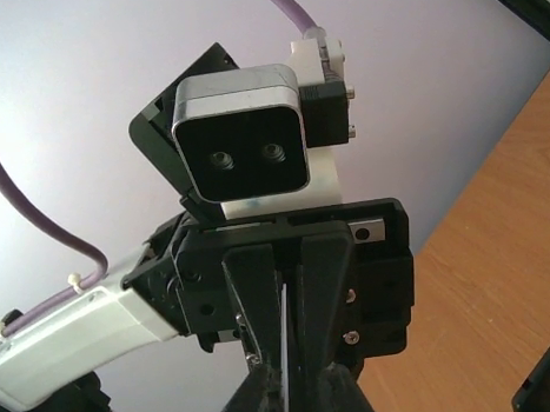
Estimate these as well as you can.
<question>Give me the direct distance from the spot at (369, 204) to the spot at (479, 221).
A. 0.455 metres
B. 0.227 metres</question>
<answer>A</answer>
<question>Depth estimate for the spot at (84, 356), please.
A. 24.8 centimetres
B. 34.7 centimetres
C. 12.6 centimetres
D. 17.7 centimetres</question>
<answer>B</answer>
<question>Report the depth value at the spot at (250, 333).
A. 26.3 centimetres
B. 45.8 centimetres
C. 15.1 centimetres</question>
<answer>C</answer>
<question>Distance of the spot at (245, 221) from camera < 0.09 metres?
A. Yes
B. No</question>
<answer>B</answer>
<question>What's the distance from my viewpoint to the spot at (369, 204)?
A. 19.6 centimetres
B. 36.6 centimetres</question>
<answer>A</answer>
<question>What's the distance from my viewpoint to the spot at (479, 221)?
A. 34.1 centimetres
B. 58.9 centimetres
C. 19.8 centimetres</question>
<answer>B</answer>
